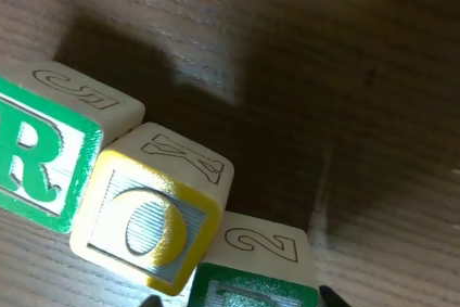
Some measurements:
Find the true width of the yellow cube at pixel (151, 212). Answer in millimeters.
Around 30 millimeters
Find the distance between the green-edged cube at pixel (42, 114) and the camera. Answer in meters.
Around 0.073 meters
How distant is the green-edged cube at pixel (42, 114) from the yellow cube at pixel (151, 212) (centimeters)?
Around 3.0 centimeters
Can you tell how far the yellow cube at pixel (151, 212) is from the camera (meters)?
Around 0.079 meters
